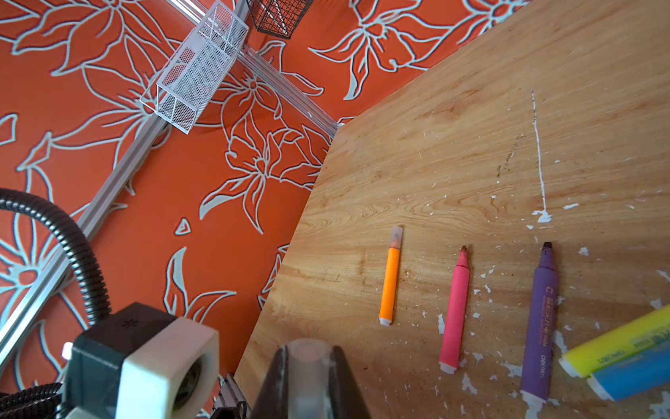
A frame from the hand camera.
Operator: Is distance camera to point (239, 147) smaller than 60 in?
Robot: yes
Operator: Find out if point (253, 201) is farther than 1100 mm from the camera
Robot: no
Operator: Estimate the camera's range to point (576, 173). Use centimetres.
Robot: 27.6
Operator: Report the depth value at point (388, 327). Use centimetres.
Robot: 35.0
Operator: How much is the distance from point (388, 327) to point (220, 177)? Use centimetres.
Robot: 54.9
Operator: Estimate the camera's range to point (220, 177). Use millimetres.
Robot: 688
